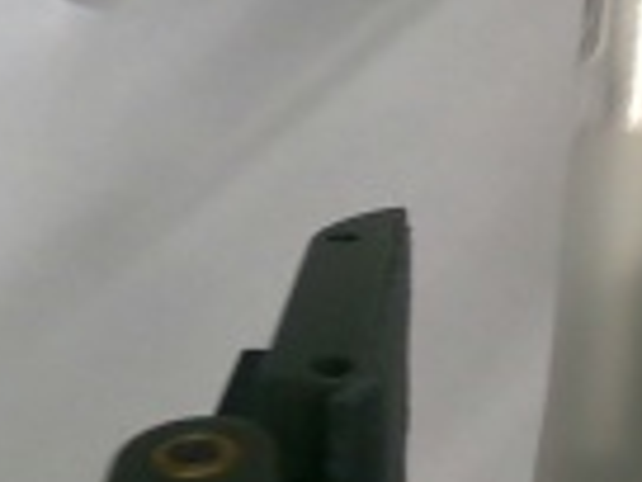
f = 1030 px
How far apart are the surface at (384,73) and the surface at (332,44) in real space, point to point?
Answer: Roughly 1.3 centimetres.
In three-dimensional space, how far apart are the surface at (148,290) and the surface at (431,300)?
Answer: My estimate is 5.7 centimetres.
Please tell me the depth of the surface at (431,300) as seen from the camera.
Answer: Somewhere near 21.5 centimetres.
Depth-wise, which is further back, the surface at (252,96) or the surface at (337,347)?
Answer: The surface at (252,96).
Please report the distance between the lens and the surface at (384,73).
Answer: 22.8 centimetres or so.
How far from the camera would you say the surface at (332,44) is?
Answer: Around 22.7 centimetres.
